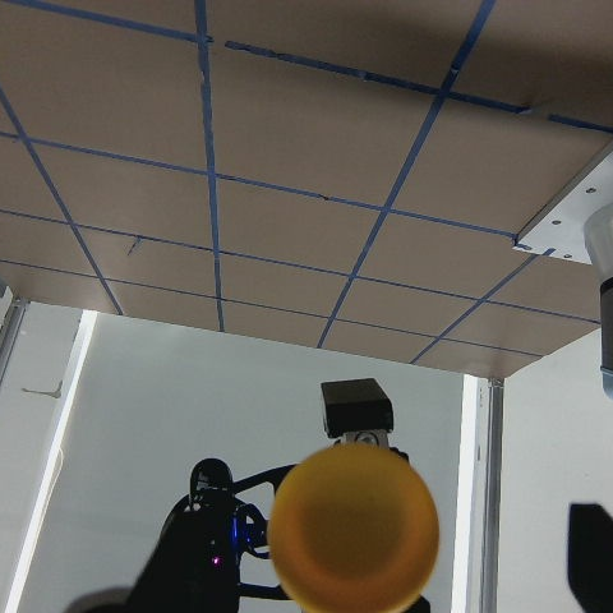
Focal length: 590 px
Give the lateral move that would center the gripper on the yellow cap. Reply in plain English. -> The lateral shift required before the jaws line up with the yellow cap is 0.8 centimeters left.
